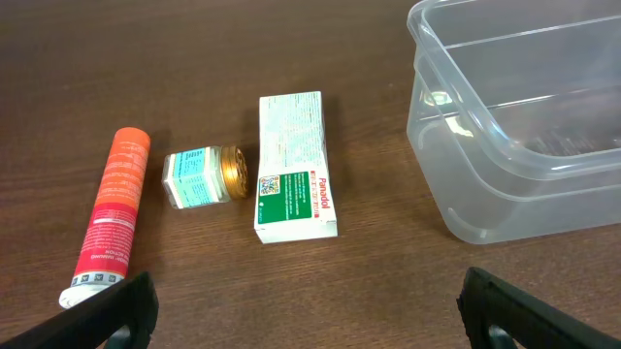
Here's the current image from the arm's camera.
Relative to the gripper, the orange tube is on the left.
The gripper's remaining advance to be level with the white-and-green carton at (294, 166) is 0.125 metres.
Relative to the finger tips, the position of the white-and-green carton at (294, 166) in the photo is higher.
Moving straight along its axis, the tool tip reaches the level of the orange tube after 0.105 metres.
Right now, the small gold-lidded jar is 0.142 metres from the gripper tips.
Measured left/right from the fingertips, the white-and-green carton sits 0.012 metres left.
